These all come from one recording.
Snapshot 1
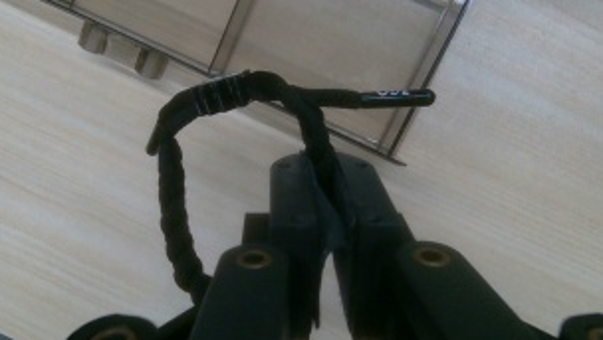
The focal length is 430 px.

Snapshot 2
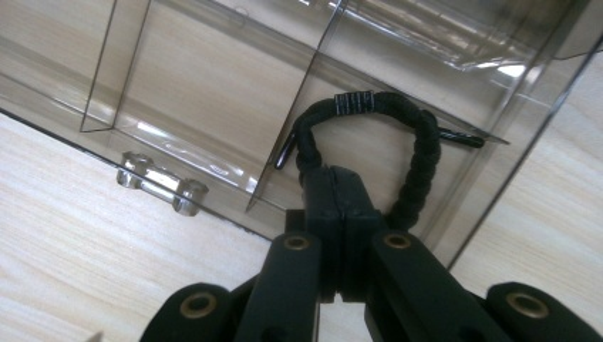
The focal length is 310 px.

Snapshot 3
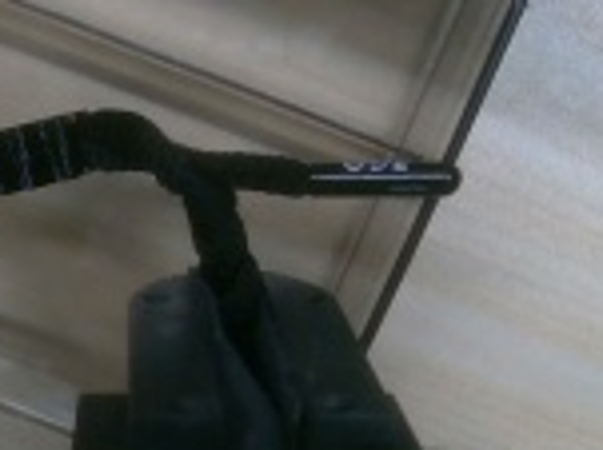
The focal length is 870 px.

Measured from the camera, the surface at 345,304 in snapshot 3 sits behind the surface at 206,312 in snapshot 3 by 4.7 centimeters.
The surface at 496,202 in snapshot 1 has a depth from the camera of 17.9 centimeters.
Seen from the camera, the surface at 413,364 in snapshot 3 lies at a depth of 14.5 centimeters.
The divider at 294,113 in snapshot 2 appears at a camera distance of 12.7 centimeters.
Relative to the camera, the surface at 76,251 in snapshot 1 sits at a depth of 19.1 centimeters.
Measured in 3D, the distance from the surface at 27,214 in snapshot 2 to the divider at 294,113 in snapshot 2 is 14.0 centimeters.
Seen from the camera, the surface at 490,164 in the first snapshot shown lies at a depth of 17.7 centimeters.
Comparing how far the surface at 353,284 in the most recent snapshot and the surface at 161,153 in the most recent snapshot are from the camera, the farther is the surface at 353,284 in the most recent snapshot.
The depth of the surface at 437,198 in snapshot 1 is 18.0 centimeters.
